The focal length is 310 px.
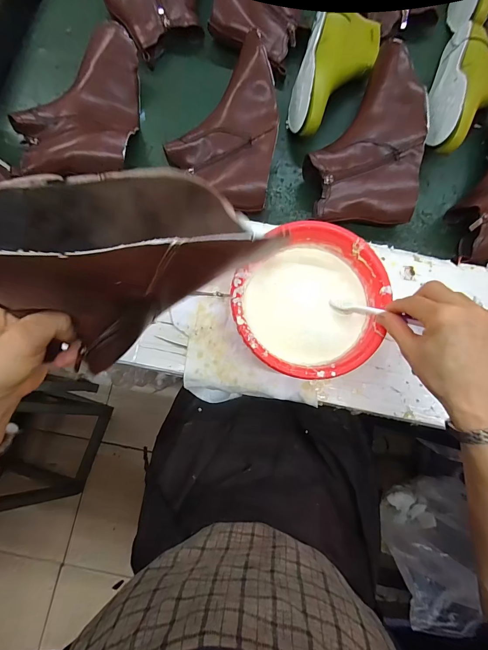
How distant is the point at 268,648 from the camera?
17.3 centimetres

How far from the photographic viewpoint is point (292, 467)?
44.7cm

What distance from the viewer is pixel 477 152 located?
0.536 metres

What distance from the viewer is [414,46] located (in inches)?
22.77

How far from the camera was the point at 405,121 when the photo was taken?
1.538 feet

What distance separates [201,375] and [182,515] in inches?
7.06

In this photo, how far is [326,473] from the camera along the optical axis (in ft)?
1.464

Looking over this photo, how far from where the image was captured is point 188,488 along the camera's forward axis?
427 millimetres

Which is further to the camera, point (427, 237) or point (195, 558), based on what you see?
point (427, 237)

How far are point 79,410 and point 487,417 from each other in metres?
1.220

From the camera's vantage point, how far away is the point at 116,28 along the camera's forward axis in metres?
0.516

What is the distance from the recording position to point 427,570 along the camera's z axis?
1.928 feet

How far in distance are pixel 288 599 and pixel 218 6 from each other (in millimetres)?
787

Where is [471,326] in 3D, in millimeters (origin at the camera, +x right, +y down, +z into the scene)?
(201, 1, 276)

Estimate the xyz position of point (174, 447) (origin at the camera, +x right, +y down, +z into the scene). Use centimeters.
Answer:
(-10.6, 18.8, 47.6)

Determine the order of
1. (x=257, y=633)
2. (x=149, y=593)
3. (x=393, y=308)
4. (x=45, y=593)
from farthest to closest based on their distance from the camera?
(x=45, y=593) → (x=393, y=308) → (x=149, y=593) → (x=257, y=633)

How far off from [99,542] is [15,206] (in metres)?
1.264

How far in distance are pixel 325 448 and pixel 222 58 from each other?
72.1cm

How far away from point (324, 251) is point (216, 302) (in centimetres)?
16.4

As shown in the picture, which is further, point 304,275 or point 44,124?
point 44,124

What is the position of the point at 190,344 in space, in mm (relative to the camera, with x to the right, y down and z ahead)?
(-75, 27, 435)

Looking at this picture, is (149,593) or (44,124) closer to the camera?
(149,593)

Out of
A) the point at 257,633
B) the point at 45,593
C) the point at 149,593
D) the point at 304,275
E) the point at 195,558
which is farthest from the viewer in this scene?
the point at 45,593
